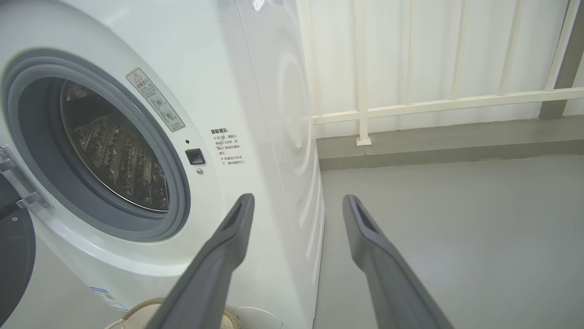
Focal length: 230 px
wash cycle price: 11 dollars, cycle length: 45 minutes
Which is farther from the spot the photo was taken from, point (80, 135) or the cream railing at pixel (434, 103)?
the cream railing at pixel (434, 103)

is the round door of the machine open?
yes, it's open

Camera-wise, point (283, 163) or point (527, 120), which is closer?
point (283, 163)

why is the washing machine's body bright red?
it isn't red, it's white

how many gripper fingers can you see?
there are two gripper fingers.

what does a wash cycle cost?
a wash cycle costs 11 dollars.

